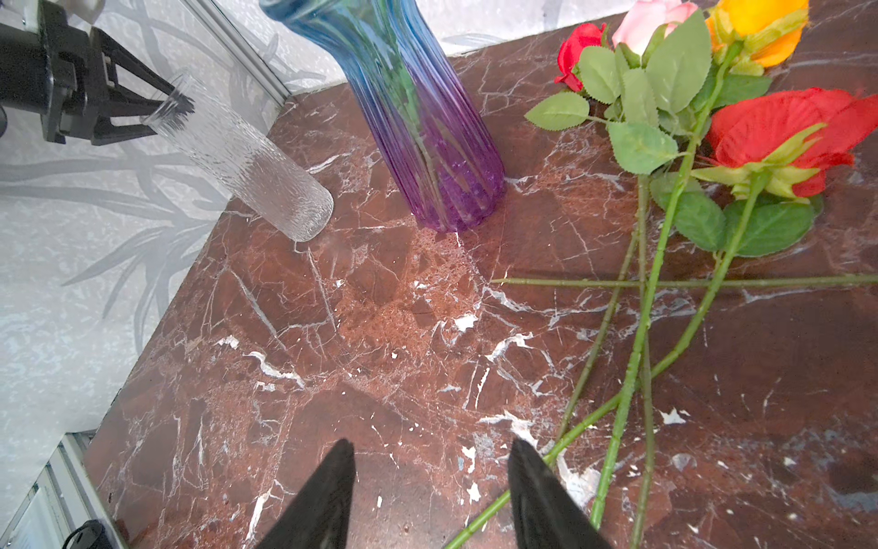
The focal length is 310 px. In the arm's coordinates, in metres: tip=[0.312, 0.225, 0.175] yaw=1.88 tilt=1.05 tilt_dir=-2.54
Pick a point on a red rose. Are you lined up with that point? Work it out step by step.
Red rose: at (586, 35)
Where the gripper would land if it went straight down: (527, 457)
Offset right in the image: about 0.120 m
Offset up in the image: about 0.333 m
Image right, in the arm's axes = (cos(yaw), sin(yaw)) = (cos(1.88), sin(1.88)) = (-0.304, 0.953)
Image up, in the arm's axes = (-sin(yaw), cos(yaw)) = (-0.953, -0.304)
Move = offset right * image right + offset up * image up = 0.120 * (-0.304, 0.953) + 0.333 * (-0.953, -0.304) = (-0.354, 0.013) m
Goal = tip + move = (0.312, 0.225) + (-0.354, 0.013) = (-0.042, 0.238) m
Distance to move = sqrt((-0.354)^2 + 0.013^2) = 0.354 m
Lined up (within 0.02 m)? 0.354 >= 0.02, so no
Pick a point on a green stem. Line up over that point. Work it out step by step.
Green stem: at (629, 254)
Where the gripper would land if it went straight down: (527, 457)
Offset right in the image: about 0.100 m
Offset up in the image: about 0.125 m
Image right, in the arm's axes = (cos(yaw), sin(yaw)) = (cos(1.88), sin(1.88)) = (-0.304, 0.953)
Image up, in the arm's axes = (-sin(yaw), cos(yaw)) = (-0.953, -0.304)
Move = offset right * image right + offset up * image up = 0.100 * (-0.304, 0.953) + 0.125 * (-0.953, -0.304) = (-0.150, 0.057) m
Goal = tip + move = (0.312, 0.225) + (-0.150, 0.057) = (0.162, 0.282) m
Distance to move = sqrt((-0.150)^2 + 0.057^2) = 0.160 m
Lined up already (within 0.02 m)? 0.160 >= 0.02, so no
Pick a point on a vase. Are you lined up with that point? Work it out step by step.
Vase: at (193, 119)
Where the gripper would land if it went straight down: (527, 457)
Offset right in the image: about -0.235 m
Offset up in the image: about 0.267 m
Image right, in the arm's axes = (cos(yaw), sin(yaw)) = (cos(1.88), sin(1.88)) = (-0.304, 0.953)
Image up, in the arm's axes = (-sin(yaw), cos(yaw)) = (-0.953, -0.304)
Move = offset right * image right + offset up * image up = -0.235 * (-0.304, 0.953) + 0.267 * (-0.953, -0.304) = (-0.183, -0.305) m
Goal = tip + move = (0.312, 0.225) + (-0.183, -0.305) = (0.129, -0.080) m
Distance to move = sqrt((-0.183)^2 + (-0.305)^2) = 0.356 m
Lined up (within 0.02 m)? 0.356 >= 0.02, so no
